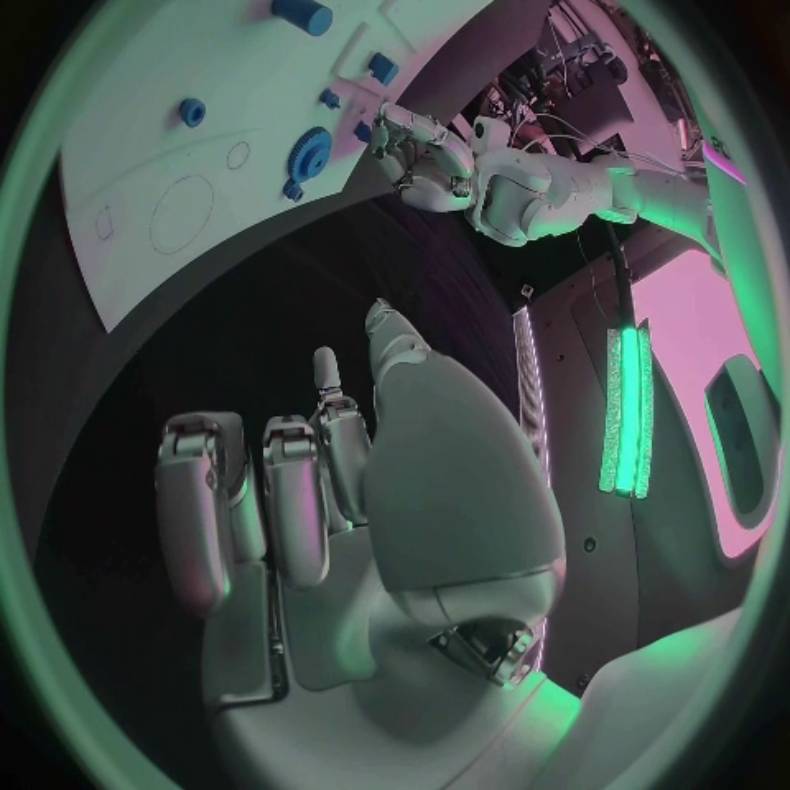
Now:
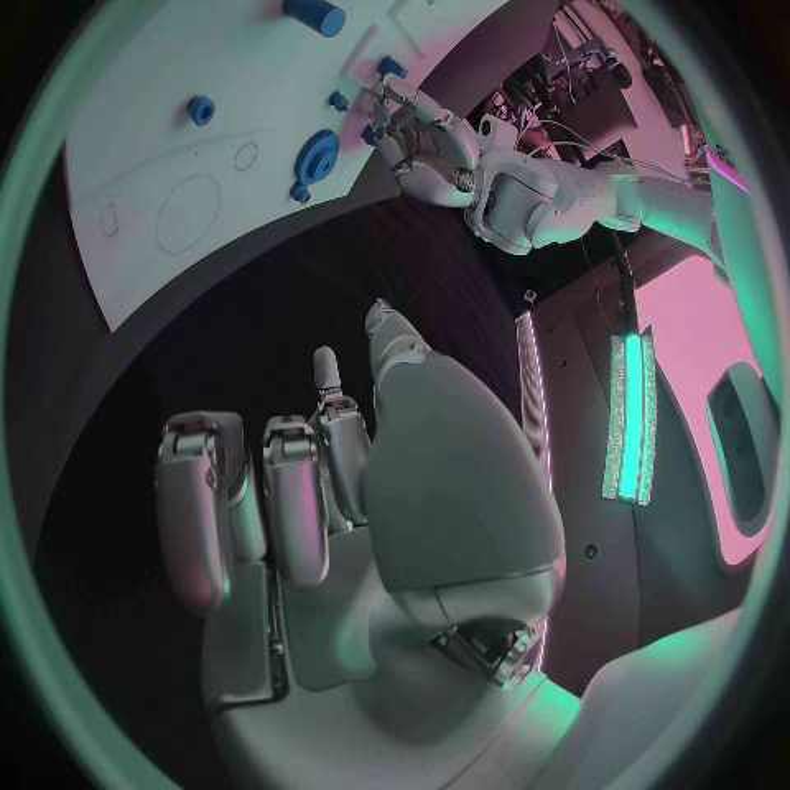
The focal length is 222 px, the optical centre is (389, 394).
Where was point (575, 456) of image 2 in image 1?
[573, 450]
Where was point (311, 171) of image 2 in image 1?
[304, 169]
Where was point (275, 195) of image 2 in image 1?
[268, 193]
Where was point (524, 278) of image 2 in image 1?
[520, 274]
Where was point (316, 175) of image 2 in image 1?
[309, 172]
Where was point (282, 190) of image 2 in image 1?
[275, 187]
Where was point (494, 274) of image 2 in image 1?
[491, 269]
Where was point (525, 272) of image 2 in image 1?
[522, 267]
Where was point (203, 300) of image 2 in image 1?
[198, 299]
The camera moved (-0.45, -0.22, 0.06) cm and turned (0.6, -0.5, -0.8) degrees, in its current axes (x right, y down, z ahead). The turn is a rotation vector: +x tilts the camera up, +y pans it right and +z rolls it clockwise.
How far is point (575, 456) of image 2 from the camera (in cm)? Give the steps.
Match in image 1: (573, 450)
Lens distortion: too large to triangulate
Depth by eye ≈ 114.0 cm
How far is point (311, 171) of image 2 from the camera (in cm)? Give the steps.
Match in image 1: (304, 169)
Lens distortion: too large to triangulate
Depth by eye ≈ 19.7 cm
